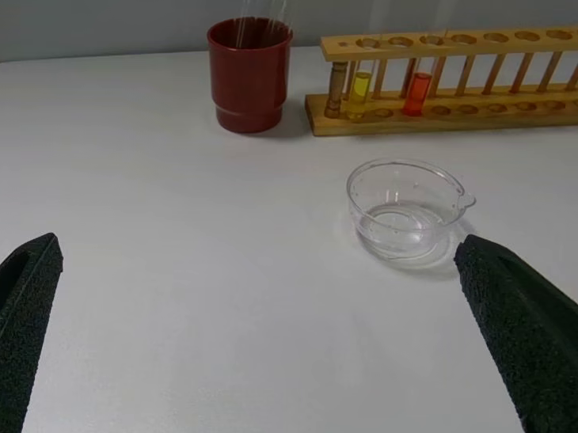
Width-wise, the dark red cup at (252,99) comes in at seven centimetres.
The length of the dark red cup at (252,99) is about eleven centimetres.
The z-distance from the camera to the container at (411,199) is forty-three centimetres.
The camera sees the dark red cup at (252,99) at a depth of forty-nine centimetres.
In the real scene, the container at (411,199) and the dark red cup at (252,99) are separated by eighteen centimetres, point to point.
